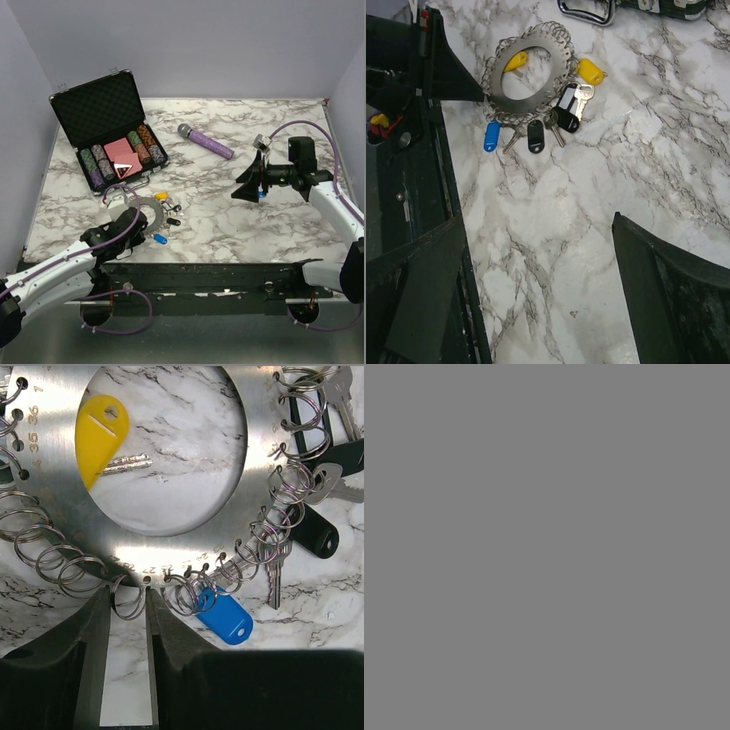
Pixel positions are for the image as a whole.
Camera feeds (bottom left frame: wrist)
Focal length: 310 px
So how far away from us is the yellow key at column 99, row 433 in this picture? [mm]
134 mm
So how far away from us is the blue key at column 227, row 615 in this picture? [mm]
181 mm
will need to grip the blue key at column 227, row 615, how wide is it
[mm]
23 mm
